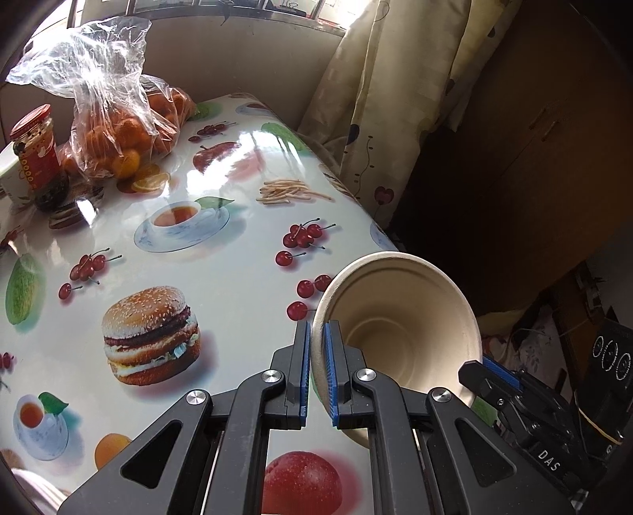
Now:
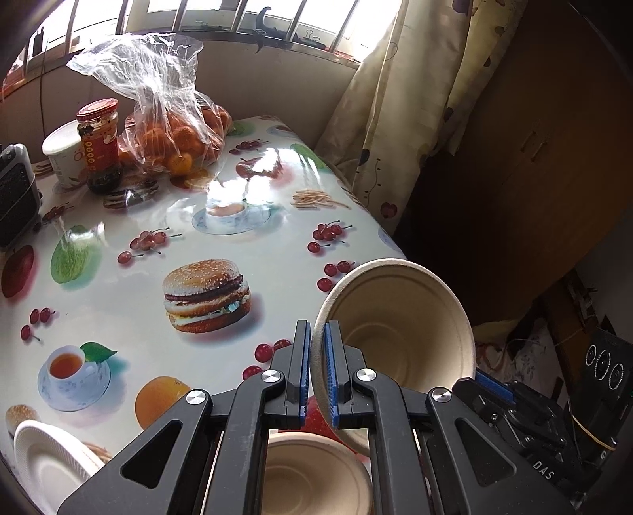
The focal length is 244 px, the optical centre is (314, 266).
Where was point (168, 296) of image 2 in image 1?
[108, 339]
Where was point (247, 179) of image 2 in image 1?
[205, 172]
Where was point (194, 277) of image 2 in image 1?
[134, 314]
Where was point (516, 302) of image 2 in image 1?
[523, 292]
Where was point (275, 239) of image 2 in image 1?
[234, 252]
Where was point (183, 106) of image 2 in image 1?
[127, 95]
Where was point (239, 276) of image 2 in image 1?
[186, 309]
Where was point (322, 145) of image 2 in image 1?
[306, 122]
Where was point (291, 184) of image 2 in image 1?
[259, 173]
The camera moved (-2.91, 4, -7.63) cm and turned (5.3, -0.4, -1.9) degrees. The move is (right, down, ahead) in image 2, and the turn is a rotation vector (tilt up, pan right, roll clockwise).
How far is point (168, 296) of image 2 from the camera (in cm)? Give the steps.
Match in image 1: (108, 339)
Lens distortion: too large to triangulate
Estimated depth ≈ 21.9 cm
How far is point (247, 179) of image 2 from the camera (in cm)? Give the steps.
Match in image 1: (205, 172)
Lens distortion: too large to triangulate
Estimated depth ≈ 36.8 cm
